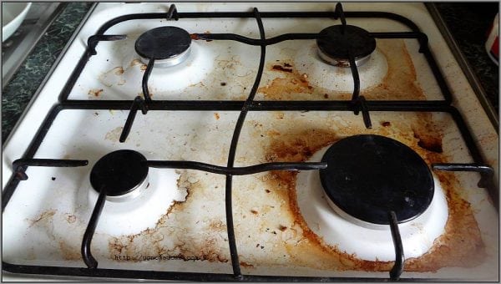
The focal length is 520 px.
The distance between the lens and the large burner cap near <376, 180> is 0.494 m.
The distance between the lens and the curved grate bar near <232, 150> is 0.516 m.
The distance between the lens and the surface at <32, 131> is 0.575 m.
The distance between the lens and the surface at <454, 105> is 0.594 m.
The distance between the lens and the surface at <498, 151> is 0.523 m.
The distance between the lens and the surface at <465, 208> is 0.514 m.
